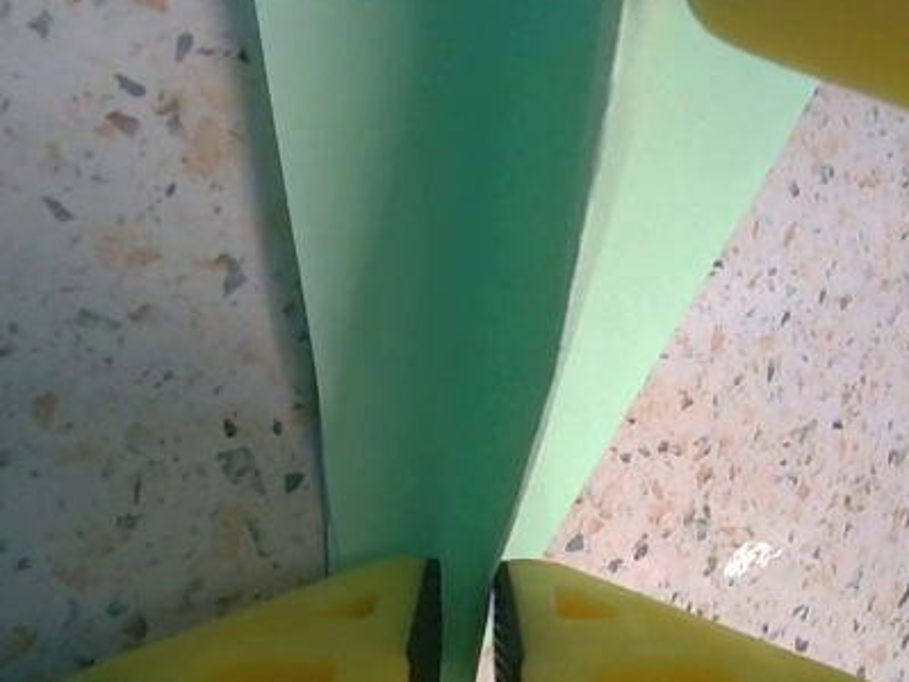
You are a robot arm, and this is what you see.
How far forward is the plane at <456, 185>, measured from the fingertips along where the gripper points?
14 mm
